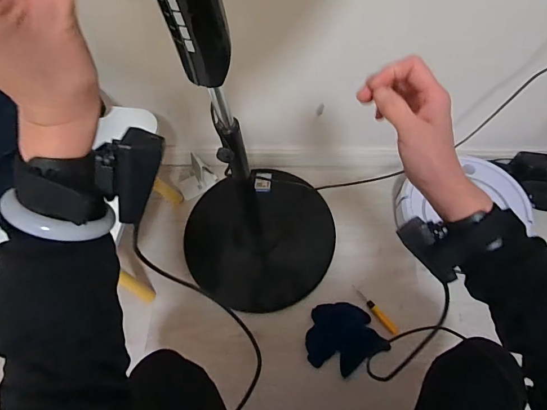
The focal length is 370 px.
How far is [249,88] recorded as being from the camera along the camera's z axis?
81.4 cm

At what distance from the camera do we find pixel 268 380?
0.789 meters

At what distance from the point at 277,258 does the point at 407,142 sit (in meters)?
0.667

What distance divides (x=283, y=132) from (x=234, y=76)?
0.198 m

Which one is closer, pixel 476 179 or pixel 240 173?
pixel 240 173

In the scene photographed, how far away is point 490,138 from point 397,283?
1.582ft

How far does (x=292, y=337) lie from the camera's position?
829 mm

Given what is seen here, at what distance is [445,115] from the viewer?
12.51 inches

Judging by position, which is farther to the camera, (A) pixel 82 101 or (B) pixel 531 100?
(B) pixel 531 100

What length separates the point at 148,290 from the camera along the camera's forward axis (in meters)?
0.909

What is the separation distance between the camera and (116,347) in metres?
0.291

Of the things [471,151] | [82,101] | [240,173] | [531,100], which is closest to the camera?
[82,101]

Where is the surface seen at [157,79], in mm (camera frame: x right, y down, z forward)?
(-263, -285, 848)

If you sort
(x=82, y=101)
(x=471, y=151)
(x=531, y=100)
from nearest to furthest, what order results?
1. (x=82, y=101)
2. (x=531, y=100)
3. (x=471, y=151)

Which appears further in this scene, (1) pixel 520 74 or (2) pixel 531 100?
(2) pixel 531 100

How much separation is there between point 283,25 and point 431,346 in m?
0.724

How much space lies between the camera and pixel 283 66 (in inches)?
30.10

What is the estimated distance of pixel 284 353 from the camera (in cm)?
81.3

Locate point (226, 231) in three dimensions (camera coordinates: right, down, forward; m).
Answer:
(-0.125, 0.071, 0.998)

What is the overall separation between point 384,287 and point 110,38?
83.3cm

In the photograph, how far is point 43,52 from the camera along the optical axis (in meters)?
0.197

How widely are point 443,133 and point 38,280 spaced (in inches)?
13.58

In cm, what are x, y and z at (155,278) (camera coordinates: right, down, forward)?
(-29.0, 18.2, 92.1)
